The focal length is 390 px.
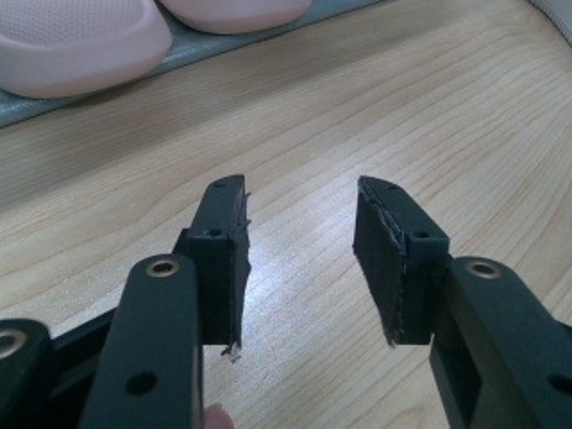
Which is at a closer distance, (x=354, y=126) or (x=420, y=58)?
(x=354, y=126)

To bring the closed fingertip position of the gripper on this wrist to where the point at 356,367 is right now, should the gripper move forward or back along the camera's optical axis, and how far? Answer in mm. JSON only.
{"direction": "forward", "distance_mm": 31}

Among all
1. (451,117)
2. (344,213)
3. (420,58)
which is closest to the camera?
(344,213)

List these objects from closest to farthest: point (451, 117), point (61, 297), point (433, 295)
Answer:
1. point (433, 295)
2. point (61, 297)
3. point (451, 117)

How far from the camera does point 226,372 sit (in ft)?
0.438

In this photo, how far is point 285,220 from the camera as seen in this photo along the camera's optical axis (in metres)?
0.173

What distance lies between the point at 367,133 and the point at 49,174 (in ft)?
0.519

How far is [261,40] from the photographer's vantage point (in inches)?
9.64

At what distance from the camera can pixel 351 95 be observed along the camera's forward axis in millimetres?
231

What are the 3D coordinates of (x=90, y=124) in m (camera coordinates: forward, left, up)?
(0.182, 0.093, 0.043)

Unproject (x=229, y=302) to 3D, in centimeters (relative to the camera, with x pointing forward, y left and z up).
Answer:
(8.3, 1.2, -1.9)

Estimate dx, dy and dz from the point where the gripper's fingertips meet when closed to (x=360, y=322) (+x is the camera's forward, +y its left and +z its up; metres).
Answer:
(0.041, -0.022, -0.040)

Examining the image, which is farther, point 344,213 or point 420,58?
point 420,58

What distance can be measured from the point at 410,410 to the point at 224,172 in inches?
4.86

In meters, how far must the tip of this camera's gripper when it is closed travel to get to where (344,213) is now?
0.072

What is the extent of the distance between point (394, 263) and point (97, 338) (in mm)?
60

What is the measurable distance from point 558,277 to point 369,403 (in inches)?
4.57

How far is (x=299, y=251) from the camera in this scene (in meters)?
0.166

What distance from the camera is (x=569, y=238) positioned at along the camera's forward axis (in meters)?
0.200

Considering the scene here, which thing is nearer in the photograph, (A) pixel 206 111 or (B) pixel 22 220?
(B) pixel 22 220

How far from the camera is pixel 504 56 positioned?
293 mm

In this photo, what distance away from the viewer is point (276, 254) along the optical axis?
6.40 inches

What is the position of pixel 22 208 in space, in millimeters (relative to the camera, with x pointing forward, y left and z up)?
(152, 106, 3)

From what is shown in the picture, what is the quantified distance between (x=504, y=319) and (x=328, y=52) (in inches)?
8.86

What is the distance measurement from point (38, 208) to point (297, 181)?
0.365ft

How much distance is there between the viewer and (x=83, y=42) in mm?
159

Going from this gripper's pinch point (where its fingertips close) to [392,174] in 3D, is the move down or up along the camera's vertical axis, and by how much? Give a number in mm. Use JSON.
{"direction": "up", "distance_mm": 23}
